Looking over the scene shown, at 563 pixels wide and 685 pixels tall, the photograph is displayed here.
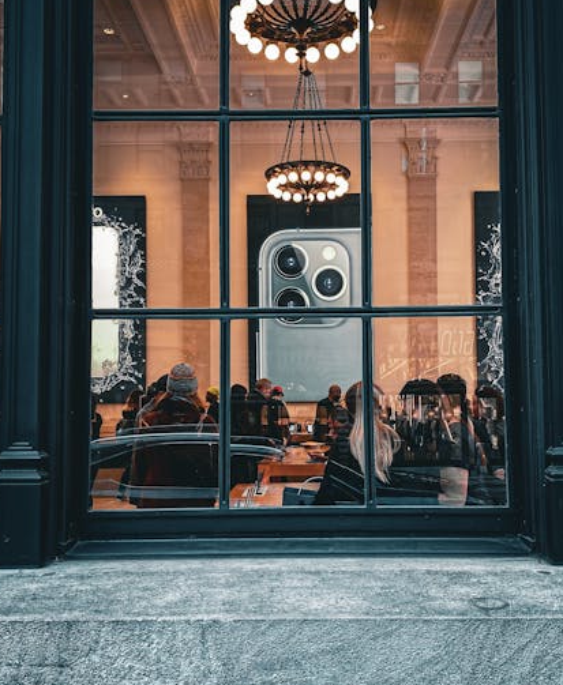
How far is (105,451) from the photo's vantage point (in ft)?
13.7

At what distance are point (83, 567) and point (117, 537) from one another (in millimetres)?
370

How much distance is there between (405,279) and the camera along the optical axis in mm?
4698

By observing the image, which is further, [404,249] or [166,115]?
[404,249]

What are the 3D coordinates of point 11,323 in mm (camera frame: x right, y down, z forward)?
(-1429, -100, 3777)

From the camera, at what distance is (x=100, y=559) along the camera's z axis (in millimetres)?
3738

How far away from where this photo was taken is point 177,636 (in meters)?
2.64

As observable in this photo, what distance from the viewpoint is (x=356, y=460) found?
420 cm

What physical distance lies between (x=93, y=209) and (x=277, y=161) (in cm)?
287

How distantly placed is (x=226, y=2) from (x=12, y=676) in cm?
394

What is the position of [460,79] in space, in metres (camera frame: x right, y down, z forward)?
(1.24, -1.82, 4.90)

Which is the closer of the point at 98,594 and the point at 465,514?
the point at 98,594

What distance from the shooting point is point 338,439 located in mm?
4500

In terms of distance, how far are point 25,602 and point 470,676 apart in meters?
1.83

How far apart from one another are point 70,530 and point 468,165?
383cm

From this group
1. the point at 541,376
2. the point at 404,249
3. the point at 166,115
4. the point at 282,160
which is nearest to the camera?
the point at 541,376

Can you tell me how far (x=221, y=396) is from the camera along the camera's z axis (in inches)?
168

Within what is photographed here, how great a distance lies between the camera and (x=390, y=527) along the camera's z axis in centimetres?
392

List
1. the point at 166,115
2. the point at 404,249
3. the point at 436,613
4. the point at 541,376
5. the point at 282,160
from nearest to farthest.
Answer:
the point at 436,613
the point at 541,376
the point at 166,115
the point at 404,249
the point at 282,160

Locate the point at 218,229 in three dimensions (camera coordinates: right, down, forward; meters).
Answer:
(-0.39, -0.71, 4.43)

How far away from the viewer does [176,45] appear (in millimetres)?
5946

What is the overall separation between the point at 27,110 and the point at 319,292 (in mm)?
1995

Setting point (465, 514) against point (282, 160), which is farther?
point (282, 160)
